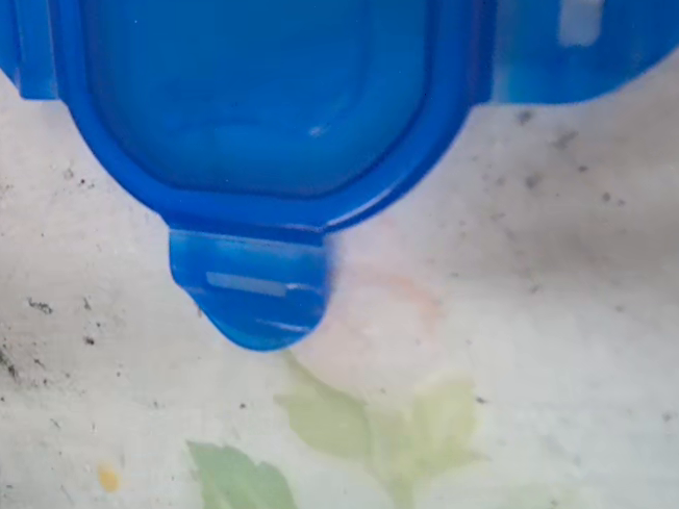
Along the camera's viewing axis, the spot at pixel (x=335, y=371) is 0.157 metres out.
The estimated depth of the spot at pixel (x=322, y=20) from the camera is 0.128 metres.
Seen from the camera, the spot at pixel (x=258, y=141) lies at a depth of 0.138 metres.
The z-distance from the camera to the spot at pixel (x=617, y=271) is 0.135 metres.
